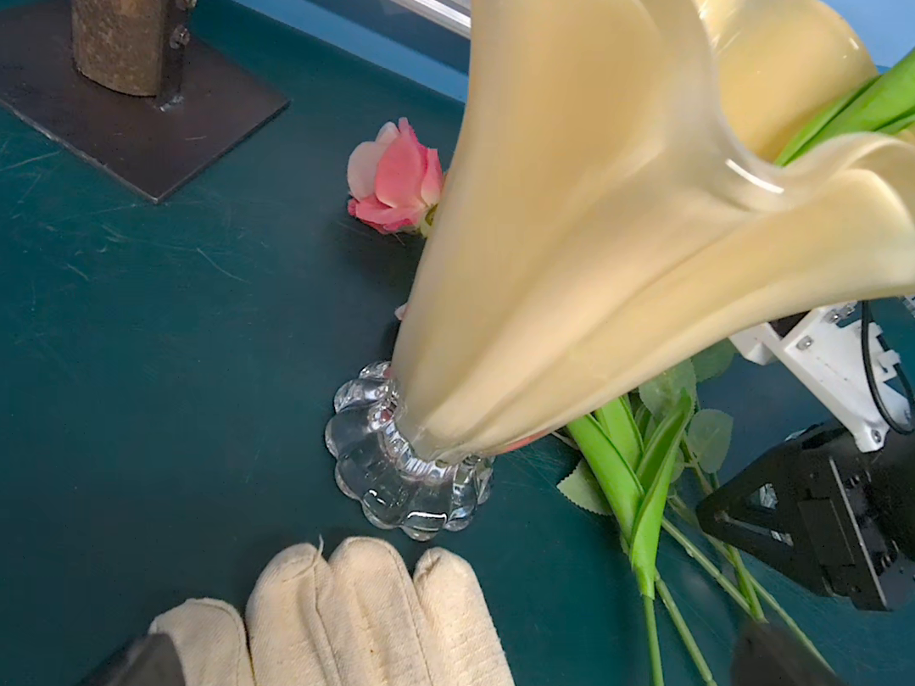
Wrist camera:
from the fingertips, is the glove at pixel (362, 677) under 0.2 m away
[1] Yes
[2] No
[1] Yes
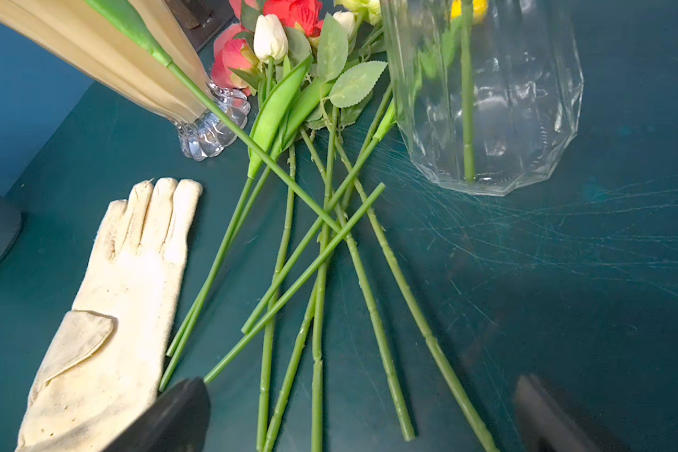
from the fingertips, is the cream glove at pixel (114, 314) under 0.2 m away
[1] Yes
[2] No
[2] No
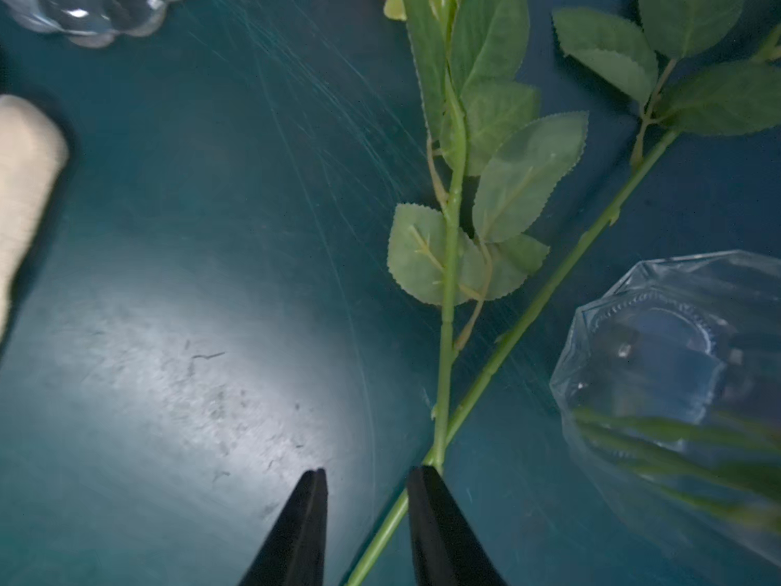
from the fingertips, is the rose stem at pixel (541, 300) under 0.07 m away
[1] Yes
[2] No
[2] No
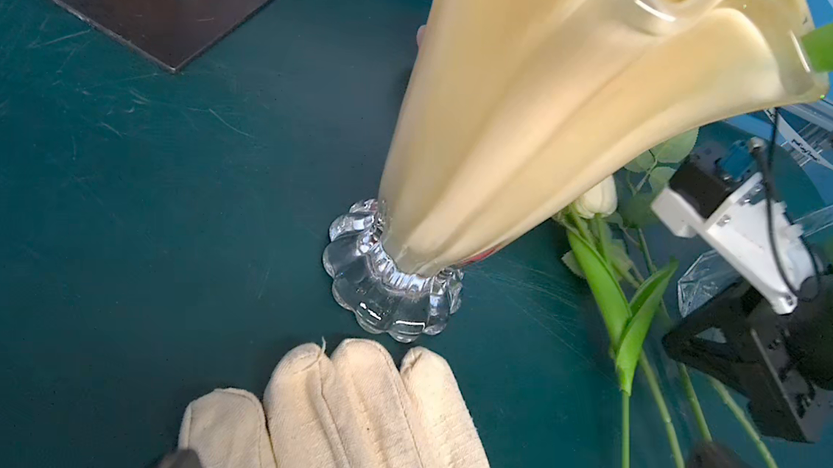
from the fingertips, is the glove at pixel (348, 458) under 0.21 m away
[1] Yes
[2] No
[1] Yes
